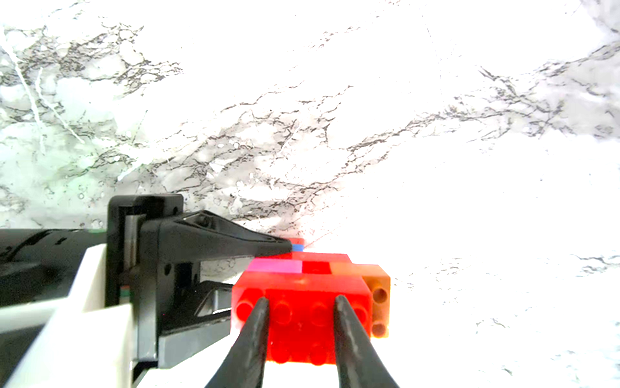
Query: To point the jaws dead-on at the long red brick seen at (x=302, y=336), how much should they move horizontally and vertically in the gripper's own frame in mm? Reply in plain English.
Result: Go 0 mm left and 5 mm down.
